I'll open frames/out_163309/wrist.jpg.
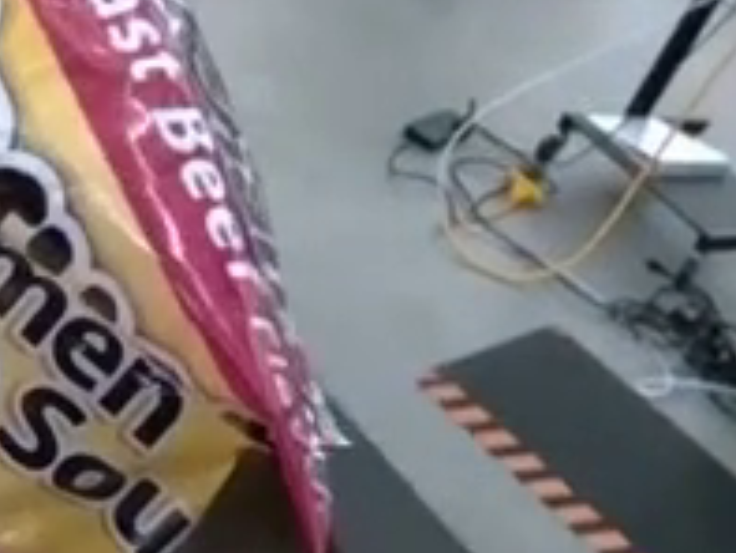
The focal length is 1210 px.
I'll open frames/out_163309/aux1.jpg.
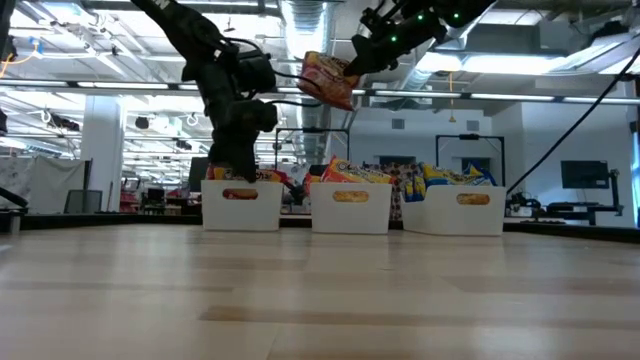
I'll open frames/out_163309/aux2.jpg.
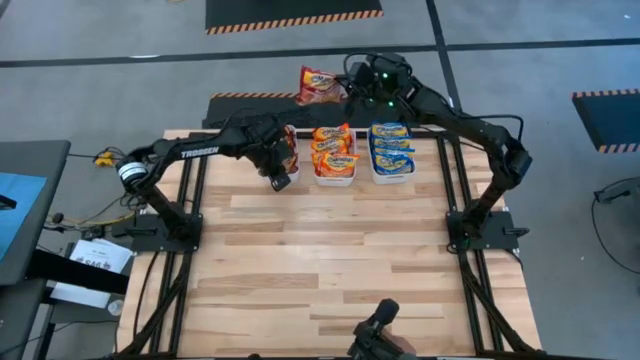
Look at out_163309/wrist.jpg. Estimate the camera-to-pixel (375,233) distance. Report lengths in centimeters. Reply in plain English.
The distance between the lens and pixel (375,233) is 278 centimetres.
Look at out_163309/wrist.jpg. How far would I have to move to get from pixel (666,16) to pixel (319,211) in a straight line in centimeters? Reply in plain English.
Pixel (666,16) and pixel (319,211) are 259 centimetres apart.
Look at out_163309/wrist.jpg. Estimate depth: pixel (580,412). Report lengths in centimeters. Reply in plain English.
Pixel (580,412) has a depth from the camera of 251 centimetres.
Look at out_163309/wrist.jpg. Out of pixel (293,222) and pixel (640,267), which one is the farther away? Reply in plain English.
Between pixel (293,222) and pixel (640,267), the greater distance from the camera belongs to pixel (640,267).
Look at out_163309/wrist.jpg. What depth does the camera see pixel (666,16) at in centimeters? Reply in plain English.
Seen from the camera, pixel (666,16) lies at a depth of 489 centimetres.
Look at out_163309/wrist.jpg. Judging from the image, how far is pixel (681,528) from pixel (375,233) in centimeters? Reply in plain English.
Taking depth into account, pixel (681,528) and pixel (375,233) are 90 centimetres apart.
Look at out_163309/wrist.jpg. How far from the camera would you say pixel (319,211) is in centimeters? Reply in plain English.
The distance between the lens and pixel (319,211) is 276 centimetres.
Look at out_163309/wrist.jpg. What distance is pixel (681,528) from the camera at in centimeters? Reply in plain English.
In camera coordinates, pixel (681,528) has a depth of 233 centimetres.
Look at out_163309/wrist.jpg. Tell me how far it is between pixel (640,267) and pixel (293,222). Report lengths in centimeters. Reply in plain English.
The direct distance between pixel (640,267) and pixel (293,222) works out to 93 centimetres.
